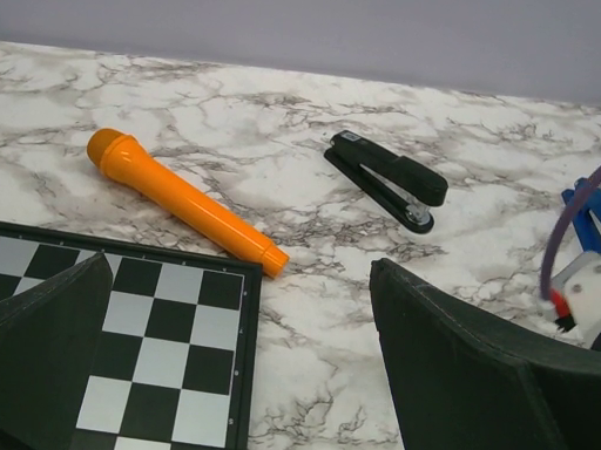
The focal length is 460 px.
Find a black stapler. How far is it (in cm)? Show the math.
Pixel: (399, 183)
Endpoints: (331, 146), (430, 206)
Size in the image = √((430 - 331)² + (206 - 146)²) = 116 px
Real size ≈ 13.6 cm
Distance from the camera = focal length × real size / size in the image = 460 × 13.6 / 116 = 53.9 cm
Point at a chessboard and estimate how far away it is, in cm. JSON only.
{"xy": [164, 411], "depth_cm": 31.9}
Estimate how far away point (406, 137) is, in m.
0.619
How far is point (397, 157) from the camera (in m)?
0.502
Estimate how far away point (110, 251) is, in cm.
40.0
